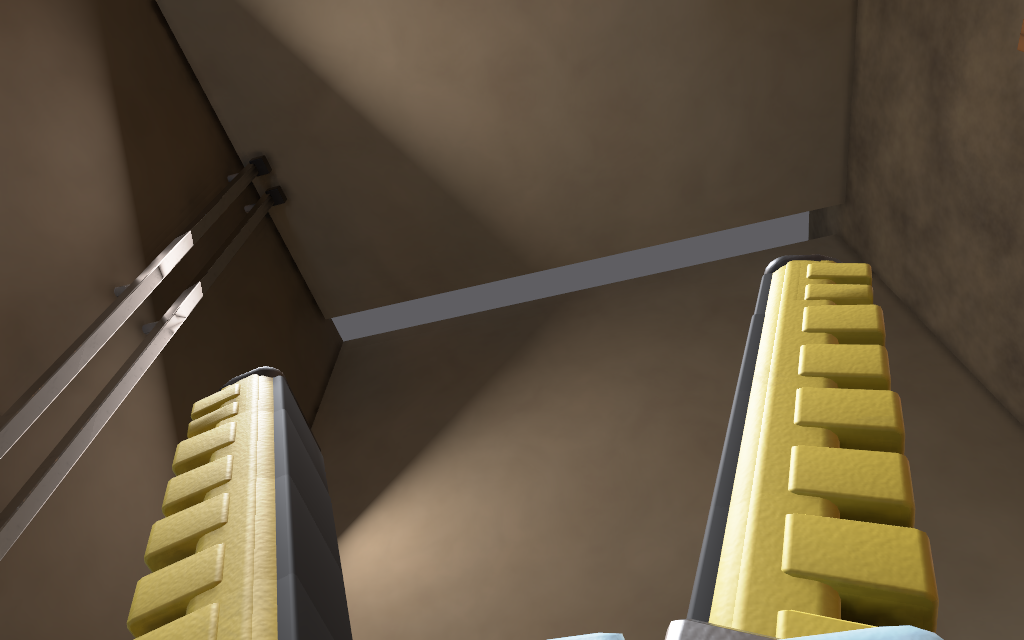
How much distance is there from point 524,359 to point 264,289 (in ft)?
3.791

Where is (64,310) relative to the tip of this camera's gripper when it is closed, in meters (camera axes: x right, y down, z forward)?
(-1.177, -0.036, 1.445)

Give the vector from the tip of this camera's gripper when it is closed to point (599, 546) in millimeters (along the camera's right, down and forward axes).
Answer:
(265, 682, 1709)

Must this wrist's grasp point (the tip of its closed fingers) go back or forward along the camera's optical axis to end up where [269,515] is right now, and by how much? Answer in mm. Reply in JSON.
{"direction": "back", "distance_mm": 47}

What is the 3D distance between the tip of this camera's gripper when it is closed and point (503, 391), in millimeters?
2421

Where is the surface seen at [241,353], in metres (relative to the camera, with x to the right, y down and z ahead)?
(-1.036, 0.128, 2.313)

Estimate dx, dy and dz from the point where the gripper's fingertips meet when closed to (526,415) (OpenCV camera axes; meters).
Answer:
(0.055, 0.367, 2.251)

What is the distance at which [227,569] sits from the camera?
0.271ft

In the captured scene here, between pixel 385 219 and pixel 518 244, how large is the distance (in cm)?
61.4

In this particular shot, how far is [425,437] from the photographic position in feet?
7.997

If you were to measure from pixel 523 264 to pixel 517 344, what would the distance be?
38.5 centimetres

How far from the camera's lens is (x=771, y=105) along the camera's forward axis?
8.013 ft

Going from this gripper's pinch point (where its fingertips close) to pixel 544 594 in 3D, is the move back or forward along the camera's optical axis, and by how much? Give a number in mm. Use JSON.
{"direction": "forward", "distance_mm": 1629}

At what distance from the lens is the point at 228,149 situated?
2525 millimetres

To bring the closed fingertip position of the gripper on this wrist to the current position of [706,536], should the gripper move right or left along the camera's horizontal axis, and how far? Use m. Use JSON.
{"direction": "right", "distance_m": 0.020}

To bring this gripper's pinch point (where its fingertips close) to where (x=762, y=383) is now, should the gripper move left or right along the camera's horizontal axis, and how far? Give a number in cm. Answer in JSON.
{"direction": "right", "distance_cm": 3.5}

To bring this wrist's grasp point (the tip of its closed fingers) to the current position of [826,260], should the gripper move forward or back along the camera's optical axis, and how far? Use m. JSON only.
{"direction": "back", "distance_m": 0.021}

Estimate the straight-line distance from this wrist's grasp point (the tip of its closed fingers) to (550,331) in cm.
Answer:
266.5

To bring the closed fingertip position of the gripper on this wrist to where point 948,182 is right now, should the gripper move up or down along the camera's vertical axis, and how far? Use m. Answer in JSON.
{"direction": "up", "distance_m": 0.449}

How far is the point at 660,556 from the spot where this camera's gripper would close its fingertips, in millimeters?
1821
